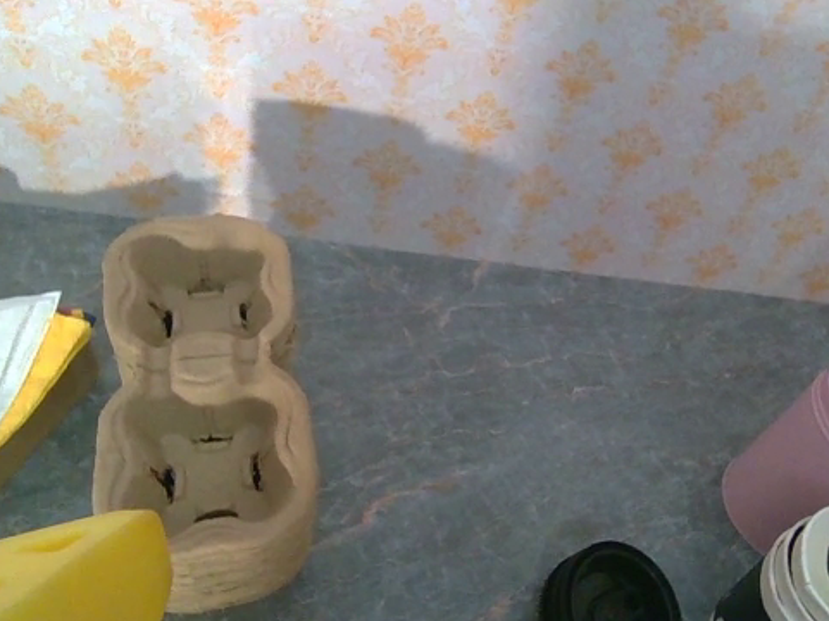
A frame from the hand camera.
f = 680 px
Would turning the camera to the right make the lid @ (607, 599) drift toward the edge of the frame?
No
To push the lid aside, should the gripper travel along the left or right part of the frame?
Right
